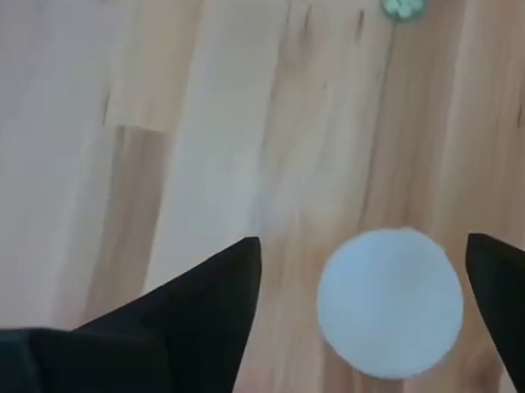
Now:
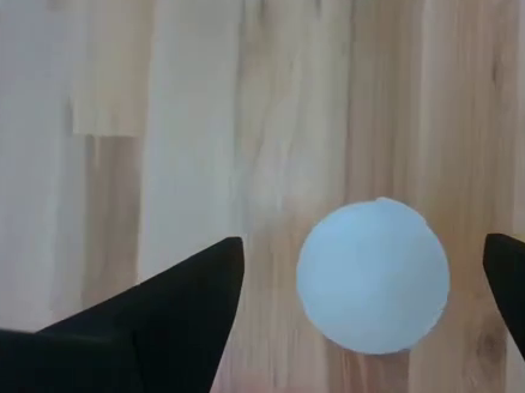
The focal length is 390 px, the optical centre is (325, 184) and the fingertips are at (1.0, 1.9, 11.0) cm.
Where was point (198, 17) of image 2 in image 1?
[242, 28]
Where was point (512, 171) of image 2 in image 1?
out of view
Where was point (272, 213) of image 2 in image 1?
[290, 228]
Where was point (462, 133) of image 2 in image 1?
[481, 172]
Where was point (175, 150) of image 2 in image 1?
[203, 152]
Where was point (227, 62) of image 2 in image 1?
[263, 76]
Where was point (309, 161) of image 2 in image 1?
[331, 181]
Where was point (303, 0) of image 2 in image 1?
[345, 26]
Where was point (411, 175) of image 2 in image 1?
[429, 205]
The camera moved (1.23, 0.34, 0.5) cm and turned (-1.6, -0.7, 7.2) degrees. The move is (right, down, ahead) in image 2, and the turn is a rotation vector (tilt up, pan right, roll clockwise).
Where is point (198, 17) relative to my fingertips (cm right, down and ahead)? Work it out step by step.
Match in image 1: (242, 28)
Lens distortion: small
Without the rotation = (242, 28) rotated by (1.6, 0.7, -7.2) degrees = (226, 27)
Shift in x = 226 − 198 = 28 px
Pixels from centre = 226 − 325 = -99 px
Depth = (focal length × move right − pixels from centre × move ahead) / shift = (390 × 1.23 − (-99) × 0.5) / 28 = (479.7 − (-49.5)) / 28 = 529.2 / 28 = 18.9 cm
Right of the camera = (x − centre x) × depth / focal length = (198 − 325) × 18.9 / 390 = -6.2 cm
Down from the camera = (y − centre y) × depth / focal length = (17 − 184) × 18.9 / 390 = -8.1 cm
Offset = (right, down, depth) − fingertips = (-6.2, -8.1, 18.9) − (1.0, 1.9, 11.0) = (-7.2, -10.0, 7.9) cm
Is that point where the fingertips would close? no
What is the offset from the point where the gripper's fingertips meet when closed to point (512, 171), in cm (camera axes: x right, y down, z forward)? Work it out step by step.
Match in image 1: out of view, so can't triangulate
Estimated depth ≈ 17.8 cm
Right of the camera = (x − centre x) × depth / focal length = (512 − 325) × 17.8 / 390 = 8.5 cm
Down from the camera = (y − centre y) × depth / focal length = (171 − 184) × 17.8 / 390 = -0.6 cm
Offset = (right, down, depth) − fingertips = (8.5, -0.6, 17.8) − (1.0, 1.9, 11.0) = (7.5, -2.5, 6.8) cm
Is that point where the fingertips would close? no
